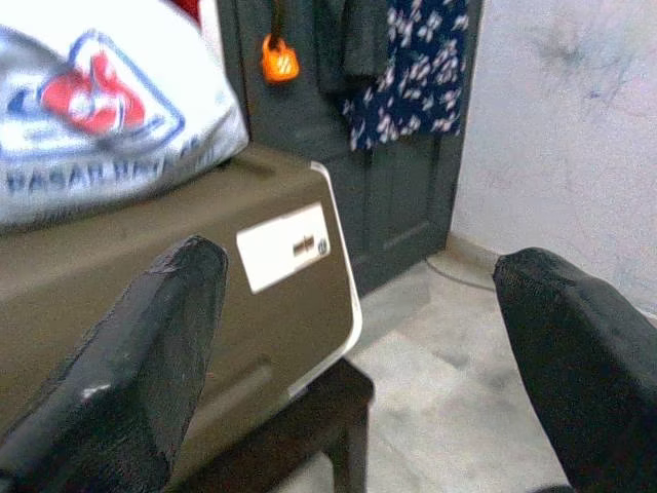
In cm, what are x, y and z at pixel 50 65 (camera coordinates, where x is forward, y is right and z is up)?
(33.3, -22.0, 14.3)

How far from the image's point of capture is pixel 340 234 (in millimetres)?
448

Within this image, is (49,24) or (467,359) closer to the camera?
(49,24)

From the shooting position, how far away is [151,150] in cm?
38.1

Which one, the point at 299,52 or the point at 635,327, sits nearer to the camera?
the point at 635,327

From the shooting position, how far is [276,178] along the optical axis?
432 millimetres

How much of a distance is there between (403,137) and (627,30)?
1.854 ft

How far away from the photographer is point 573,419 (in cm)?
7.2

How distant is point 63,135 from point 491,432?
0.984 metres

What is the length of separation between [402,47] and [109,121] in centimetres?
80.6

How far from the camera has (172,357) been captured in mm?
69

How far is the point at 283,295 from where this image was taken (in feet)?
1.317

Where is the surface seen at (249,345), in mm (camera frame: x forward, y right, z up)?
(382, -70, -92)

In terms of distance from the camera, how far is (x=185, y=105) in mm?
414

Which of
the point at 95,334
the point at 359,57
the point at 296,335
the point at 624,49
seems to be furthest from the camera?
the point at 624,49

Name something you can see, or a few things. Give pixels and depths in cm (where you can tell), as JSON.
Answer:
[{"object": "dark door", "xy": [390, 154]}, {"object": "olive case", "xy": [277, 339], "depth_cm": 40.3}]

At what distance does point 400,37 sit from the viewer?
37.94 inches

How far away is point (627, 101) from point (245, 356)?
3.692ft
